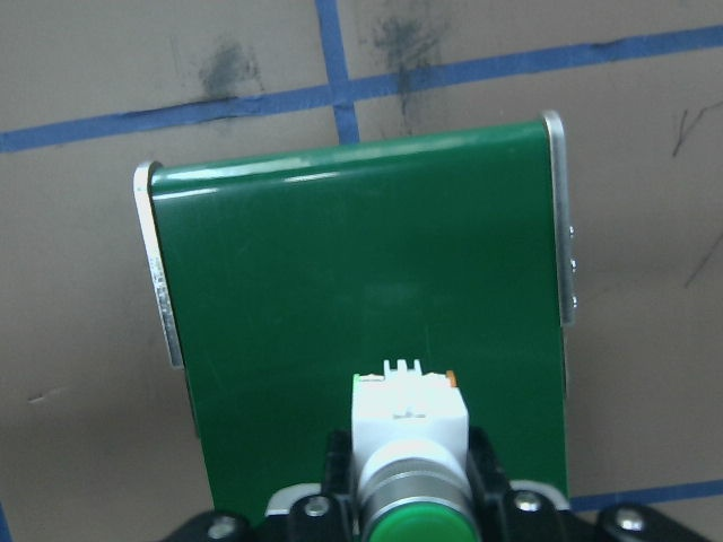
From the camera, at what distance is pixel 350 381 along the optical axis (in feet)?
0.688

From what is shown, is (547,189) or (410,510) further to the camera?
(547,189)

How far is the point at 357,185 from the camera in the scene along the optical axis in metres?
0.196

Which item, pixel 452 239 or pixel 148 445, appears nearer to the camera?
pixel 452 239

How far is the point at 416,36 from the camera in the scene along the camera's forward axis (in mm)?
252

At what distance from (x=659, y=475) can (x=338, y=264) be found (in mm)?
230

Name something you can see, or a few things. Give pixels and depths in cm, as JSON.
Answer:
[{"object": "button", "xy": [409, 425], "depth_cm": 13.8}]

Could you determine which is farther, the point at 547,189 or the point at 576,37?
the point at 576,37

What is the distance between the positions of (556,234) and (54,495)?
12.28 inches

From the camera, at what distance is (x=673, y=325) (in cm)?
27.6

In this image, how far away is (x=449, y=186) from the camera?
0.640 feet

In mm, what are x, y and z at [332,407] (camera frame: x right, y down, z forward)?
(-14, 56, 212)

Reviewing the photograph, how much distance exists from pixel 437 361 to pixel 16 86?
0.247m

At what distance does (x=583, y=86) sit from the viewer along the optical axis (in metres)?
0.254

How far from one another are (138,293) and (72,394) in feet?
0.237

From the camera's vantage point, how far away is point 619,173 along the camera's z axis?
0.859 feet

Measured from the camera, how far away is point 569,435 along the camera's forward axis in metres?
0.289

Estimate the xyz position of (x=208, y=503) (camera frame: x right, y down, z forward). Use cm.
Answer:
(-9.2, 13.6, 30.2)
